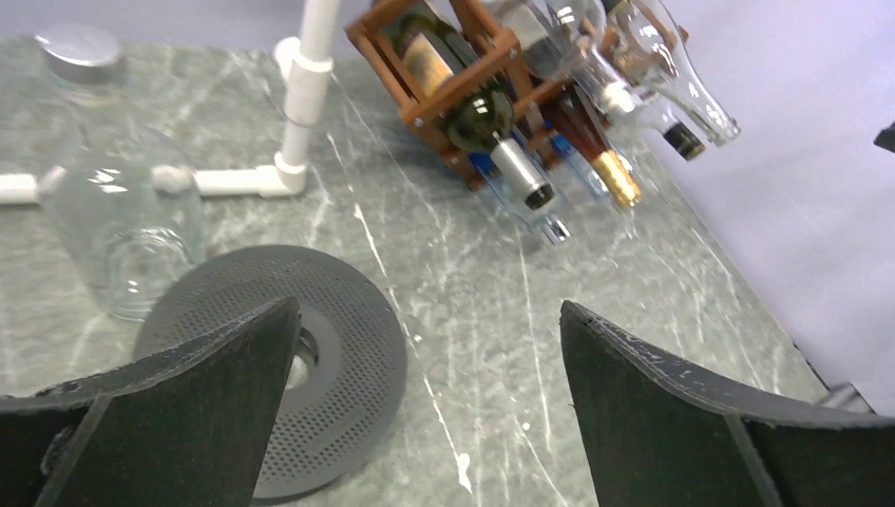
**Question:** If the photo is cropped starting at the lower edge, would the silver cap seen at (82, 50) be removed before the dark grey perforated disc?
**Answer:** No

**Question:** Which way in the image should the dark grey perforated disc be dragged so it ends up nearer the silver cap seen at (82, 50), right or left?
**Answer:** Left

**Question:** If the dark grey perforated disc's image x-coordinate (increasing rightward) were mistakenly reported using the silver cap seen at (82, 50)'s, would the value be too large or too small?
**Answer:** Too small

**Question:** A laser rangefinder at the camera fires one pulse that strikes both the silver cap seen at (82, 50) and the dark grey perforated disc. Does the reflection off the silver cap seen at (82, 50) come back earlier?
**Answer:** Yes

